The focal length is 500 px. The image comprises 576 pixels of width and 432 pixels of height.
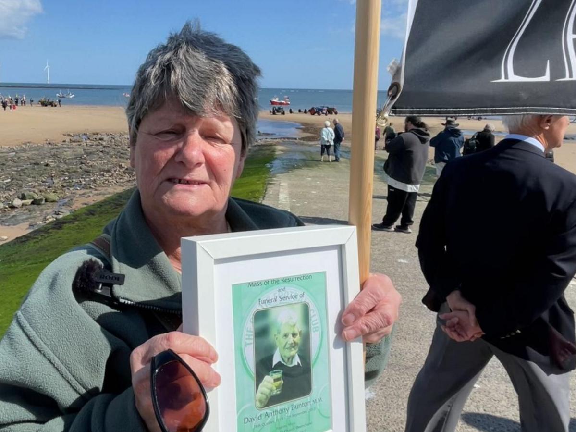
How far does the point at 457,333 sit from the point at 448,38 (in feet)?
5.53

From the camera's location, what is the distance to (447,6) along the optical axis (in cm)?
215

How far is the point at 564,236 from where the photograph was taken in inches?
103

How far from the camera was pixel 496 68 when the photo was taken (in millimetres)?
2225

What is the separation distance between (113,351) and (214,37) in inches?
43.5

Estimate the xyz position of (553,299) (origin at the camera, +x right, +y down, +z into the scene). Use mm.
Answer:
(1382, 434, 2646)

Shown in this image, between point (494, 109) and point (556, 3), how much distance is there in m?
0.52

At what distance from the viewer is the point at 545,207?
2647 millimetres

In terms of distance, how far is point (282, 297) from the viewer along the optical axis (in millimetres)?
1361

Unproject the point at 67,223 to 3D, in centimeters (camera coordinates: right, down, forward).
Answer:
(-527, 18, 1187)

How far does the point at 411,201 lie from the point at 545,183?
6.98m

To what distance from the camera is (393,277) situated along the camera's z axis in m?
6.93

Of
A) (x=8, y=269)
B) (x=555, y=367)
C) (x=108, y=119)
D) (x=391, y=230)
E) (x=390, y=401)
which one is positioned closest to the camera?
(x=555, y=367)

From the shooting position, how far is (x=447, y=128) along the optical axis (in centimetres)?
1184

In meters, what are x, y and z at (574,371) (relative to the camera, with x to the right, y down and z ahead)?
(2.56, 1.39, 4.53)

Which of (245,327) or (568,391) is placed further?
(568,391)

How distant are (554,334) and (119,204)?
41.9ft

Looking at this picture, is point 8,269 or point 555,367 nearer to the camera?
point 555,367

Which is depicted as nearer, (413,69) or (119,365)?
(119,365)

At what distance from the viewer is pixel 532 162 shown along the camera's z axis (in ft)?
9.07

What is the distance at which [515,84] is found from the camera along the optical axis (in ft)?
7.28

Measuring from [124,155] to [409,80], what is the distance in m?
28.6

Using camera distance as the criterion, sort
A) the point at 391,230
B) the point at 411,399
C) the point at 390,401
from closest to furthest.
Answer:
the point at 411,399 < the point at 390,401 < the point at 391,230
